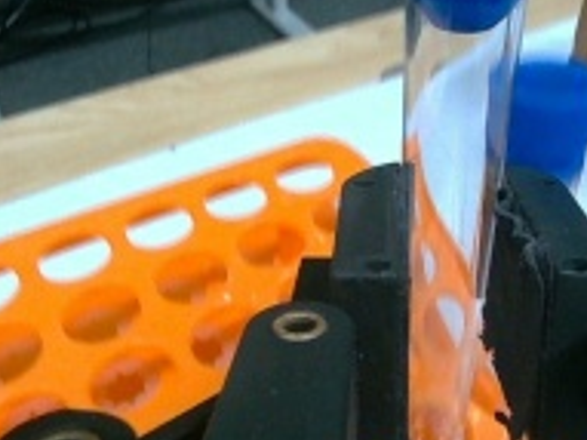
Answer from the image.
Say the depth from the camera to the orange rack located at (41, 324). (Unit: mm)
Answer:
163
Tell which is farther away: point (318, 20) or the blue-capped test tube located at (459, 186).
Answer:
point (318, 20)
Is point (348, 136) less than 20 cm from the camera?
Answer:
No
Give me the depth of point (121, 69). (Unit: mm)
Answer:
1637
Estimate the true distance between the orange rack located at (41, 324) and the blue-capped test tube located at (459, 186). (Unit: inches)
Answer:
4.8
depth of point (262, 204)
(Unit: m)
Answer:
0.198
